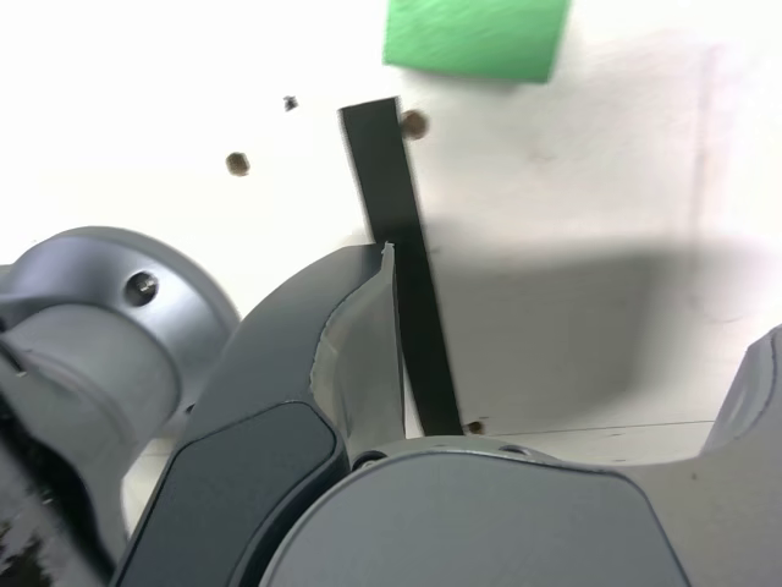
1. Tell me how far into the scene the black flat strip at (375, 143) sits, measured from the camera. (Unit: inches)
6.3 inches
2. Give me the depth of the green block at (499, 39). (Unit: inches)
4.2 inches
